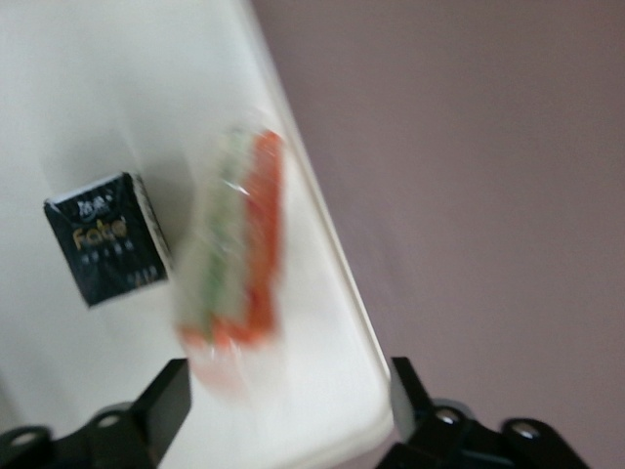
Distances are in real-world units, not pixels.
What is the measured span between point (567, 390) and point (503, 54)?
0.900 ft

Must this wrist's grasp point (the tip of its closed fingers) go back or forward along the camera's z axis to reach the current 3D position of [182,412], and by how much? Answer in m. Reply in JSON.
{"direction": "back", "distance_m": 0.021}

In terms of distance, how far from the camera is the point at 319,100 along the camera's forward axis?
0.888 feet

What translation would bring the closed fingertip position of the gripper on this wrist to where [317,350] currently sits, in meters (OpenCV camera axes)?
(0.010, 0.033, 0.127)

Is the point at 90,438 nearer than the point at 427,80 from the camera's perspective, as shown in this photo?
Yes

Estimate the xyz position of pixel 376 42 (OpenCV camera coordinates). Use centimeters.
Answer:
(4.3, -14.0, 27.2)

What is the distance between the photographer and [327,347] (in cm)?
28.2

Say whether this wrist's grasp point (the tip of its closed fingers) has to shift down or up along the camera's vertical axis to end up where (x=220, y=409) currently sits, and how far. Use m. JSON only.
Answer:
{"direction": "down", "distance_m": 0.076}

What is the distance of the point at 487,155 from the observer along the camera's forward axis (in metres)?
0.287

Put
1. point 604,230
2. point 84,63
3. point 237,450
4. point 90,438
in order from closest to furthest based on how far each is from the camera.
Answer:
point 90,438
point 84,63
point 237,450
point 604,230

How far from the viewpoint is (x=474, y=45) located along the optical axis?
28.0 centimetres

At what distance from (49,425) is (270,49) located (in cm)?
30.9

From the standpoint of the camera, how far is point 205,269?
238mm

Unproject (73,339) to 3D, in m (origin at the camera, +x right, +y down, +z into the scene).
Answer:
(-0.171, 0.074, 0.263)

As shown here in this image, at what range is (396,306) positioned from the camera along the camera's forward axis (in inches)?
11.31

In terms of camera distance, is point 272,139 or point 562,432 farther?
point 562,432

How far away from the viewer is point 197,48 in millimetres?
259

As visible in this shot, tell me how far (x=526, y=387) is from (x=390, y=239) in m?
0.168

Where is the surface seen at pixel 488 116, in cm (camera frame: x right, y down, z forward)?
(13.1, -9.0, 28.5)

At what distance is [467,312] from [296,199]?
159mm

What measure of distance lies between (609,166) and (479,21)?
156 millimetres

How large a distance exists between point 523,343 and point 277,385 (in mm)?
198

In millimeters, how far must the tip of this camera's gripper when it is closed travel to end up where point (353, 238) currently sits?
140

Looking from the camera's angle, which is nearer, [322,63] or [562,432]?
[322,63]

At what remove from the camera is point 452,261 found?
289 mm

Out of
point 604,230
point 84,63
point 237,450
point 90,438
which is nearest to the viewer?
point 90,438

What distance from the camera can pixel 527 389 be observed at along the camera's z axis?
30.3 cm
